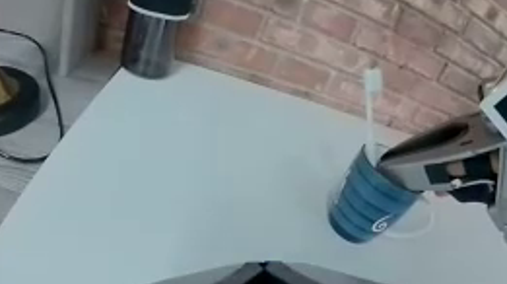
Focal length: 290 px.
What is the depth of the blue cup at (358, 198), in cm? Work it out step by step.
Actual span ≈ 6.2 cm
Edge pixels: (341, 184), (389, 224)
Span in pixels = sqrt((389 - 341)^2 + (224 - 184)^2) = 62 px
Depth = focal length * actual span / span in pixels = 290 * 6.2 / 62 = 29.0 cm
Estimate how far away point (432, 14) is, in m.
0.540
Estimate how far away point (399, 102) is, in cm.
64.5
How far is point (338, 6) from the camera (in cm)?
51.9
